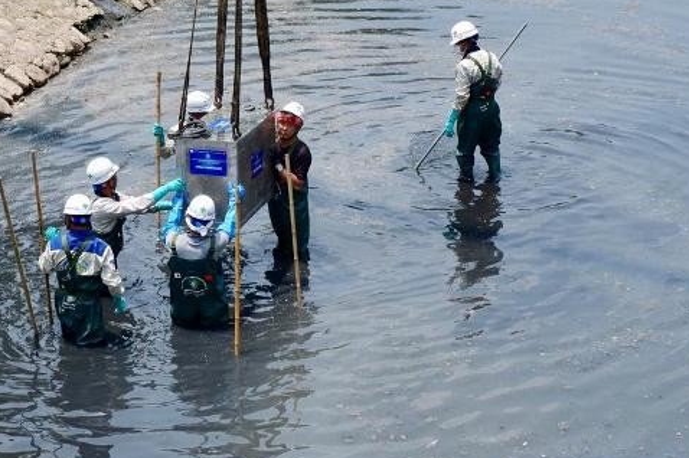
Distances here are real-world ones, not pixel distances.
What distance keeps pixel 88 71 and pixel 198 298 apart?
412 inches

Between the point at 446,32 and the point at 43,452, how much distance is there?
15090 millimetres

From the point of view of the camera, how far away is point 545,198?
15.9 m

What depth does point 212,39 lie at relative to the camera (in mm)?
23291

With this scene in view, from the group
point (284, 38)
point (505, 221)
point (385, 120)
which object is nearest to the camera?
point (505, 221)

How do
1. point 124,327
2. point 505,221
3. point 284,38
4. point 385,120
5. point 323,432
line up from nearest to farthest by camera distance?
point 323,432
point 124,327
point 505,221
point 385,120
point 284,38

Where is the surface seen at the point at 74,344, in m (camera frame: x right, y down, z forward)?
(-2.80, 1.20, 12.10)

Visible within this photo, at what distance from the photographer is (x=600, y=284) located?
522 inches

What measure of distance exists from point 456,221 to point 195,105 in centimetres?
419

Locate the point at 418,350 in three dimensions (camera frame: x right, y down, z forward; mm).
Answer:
(758, 1244, 11939)

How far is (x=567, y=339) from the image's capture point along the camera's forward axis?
12.0m

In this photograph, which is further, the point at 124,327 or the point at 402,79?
the point at 402,79

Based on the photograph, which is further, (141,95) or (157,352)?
(141,95)

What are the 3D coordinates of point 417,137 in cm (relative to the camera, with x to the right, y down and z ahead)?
(112, -141, 1806)

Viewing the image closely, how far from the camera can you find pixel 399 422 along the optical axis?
10640mm

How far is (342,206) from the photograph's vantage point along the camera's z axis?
1571 cm

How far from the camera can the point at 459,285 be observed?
13.5m

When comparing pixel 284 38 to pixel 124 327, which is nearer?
pixel 124 327

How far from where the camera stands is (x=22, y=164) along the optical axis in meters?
17.0

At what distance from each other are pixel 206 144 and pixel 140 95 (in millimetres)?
8218

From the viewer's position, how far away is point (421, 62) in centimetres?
2154

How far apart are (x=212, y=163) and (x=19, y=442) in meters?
3.58

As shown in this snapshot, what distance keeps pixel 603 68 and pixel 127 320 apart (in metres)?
11.6
